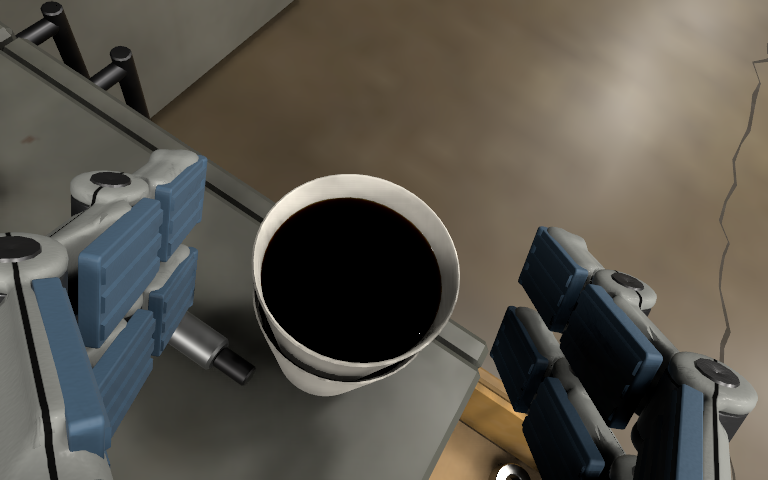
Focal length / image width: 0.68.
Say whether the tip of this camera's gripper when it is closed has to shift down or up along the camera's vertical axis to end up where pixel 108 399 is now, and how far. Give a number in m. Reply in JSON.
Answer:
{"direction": "down", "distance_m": 0.019}

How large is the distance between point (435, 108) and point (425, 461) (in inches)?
61.01

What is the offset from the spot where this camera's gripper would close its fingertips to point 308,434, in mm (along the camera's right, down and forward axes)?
(-28, 75, 90)

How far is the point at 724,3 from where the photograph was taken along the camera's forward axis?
2323mm

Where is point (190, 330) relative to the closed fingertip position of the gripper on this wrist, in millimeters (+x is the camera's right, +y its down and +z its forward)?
(-79, 28, 83)

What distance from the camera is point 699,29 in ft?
7.200

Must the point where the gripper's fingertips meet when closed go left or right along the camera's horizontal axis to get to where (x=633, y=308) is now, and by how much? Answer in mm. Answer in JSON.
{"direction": "right", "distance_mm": 62}

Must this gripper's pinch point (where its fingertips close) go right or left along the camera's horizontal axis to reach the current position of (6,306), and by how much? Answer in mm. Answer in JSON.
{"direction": "left", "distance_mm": 47}

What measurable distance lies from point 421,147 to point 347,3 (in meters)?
0.628

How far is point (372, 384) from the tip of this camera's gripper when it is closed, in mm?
120

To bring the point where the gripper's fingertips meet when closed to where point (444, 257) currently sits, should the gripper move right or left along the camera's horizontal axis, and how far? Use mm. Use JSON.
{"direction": "right", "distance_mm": 27}

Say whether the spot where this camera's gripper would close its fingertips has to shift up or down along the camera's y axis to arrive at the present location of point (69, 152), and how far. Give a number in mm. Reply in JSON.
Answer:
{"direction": "up", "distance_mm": 58}

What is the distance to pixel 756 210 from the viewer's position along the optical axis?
1785mm

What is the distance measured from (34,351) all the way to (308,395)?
190 mm

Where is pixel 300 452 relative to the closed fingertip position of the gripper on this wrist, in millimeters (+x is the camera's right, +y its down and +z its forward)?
(-31, 82, 86)

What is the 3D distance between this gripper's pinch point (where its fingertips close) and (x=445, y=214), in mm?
1384

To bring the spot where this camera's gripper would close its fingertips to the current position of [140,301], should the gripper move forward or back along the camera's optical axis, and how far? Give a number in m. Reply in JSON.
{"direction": "back", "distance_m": 0.024}

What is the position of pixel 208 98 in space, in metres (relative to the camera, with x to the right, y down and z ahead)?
(-0.508, -0.410, 1.531)

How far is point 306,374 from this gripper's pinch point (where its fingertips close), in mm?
47

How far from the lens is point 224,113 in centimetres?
151.8
